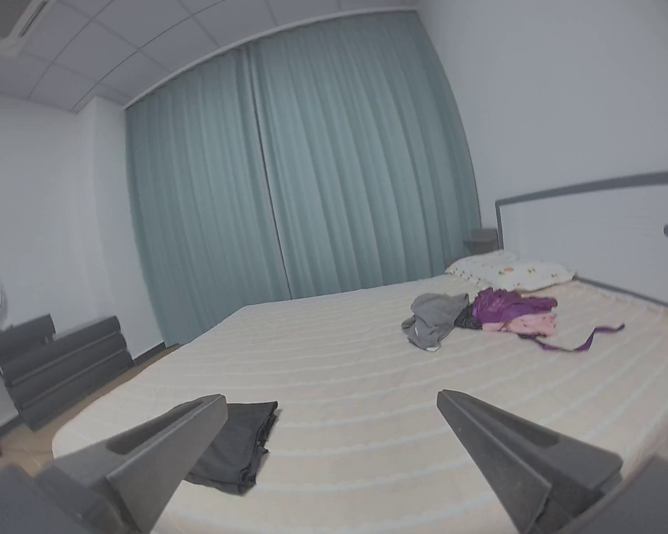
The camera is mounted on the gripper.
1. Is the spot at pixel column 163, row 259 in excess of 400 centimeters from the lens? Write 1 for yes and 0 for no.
0
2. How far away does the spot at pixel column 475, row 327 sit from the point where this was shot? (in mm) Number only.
687
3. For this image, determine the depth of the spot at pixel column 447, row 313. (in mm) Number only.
721
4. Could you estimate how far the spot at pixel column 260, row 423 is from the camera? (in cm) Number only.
42.0
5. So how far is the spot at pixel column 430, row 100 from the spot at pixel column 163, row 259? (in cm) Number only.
288.6
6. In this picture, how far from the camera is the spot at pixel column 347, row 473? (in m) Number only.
0.293
